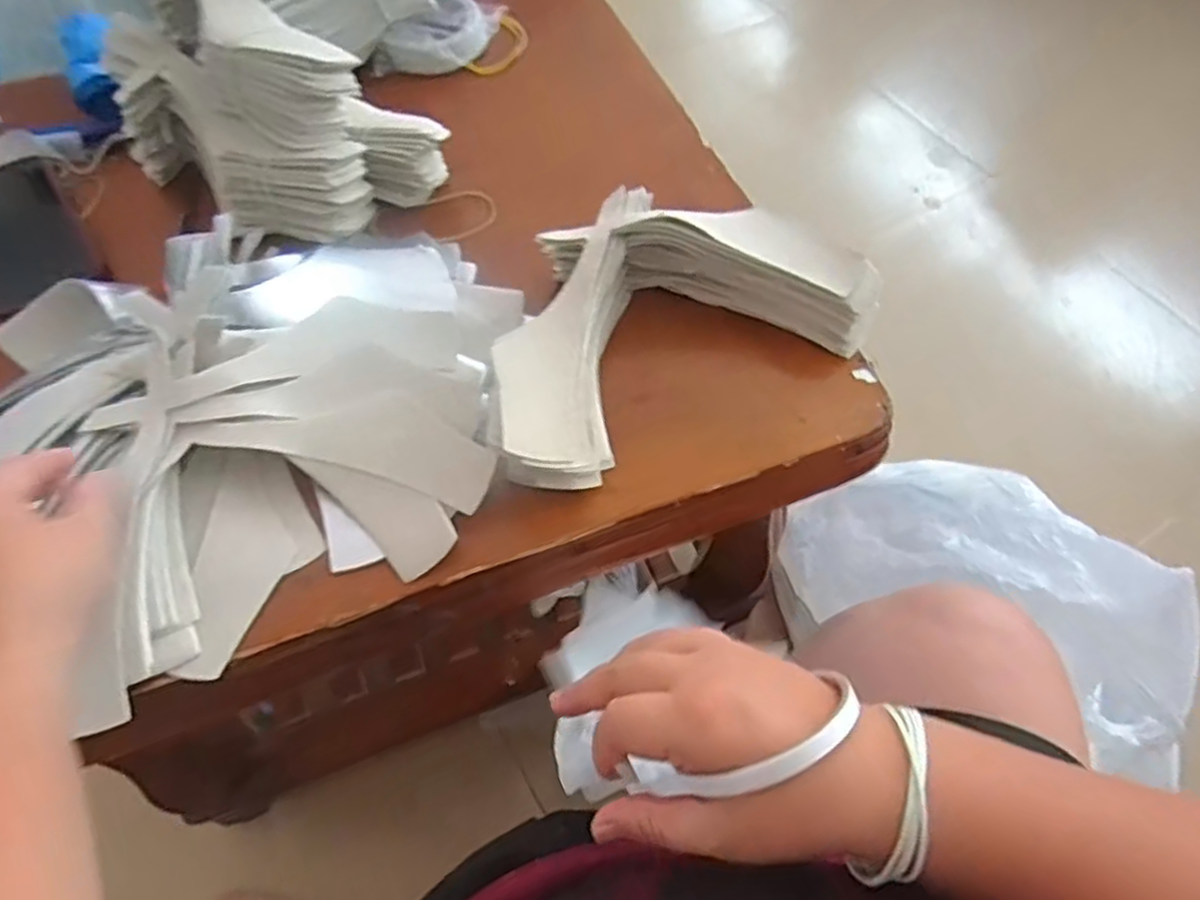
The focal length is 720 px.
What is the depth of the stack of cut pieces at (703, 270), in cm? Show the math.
Opposite edges: (501, 457), (874, 267)
Physical size ≈ 28.5 cm
Size in pixels = √((874 − 501)² + (457 − 267)²) = 419 px
Depth = focal length × physical size / size in pixels = 720 × 28.5 / 419 = 49.0 cm
